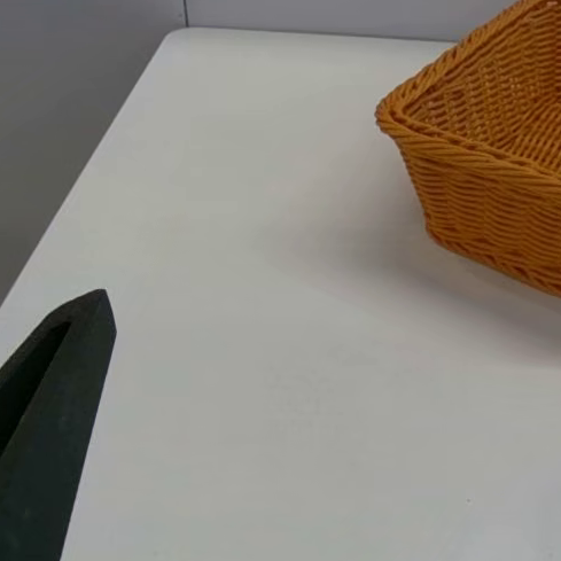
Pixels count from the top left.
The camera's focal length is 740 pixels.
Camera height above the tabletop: 281 millimetres
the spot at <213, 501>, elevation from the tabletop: 0 millimetres
